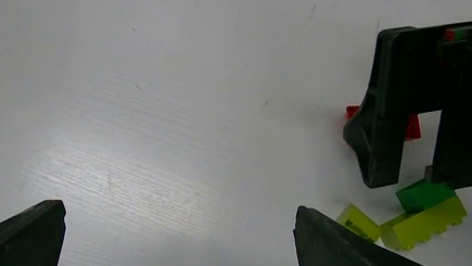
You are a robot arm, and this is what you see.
What's the fingertip-to-target distance if the target is the yellow-green lego located at column 352, row 218, in millimetres? ~249 millimetres.
Robot, how far forward along the approach axis is the green lego located at column 422, row 194 from your fingertips, in millimetres? ~124 millimetres.
Where does the green lego located at column 422, row 194 sit, left or right, with respect to the gripper? Right.
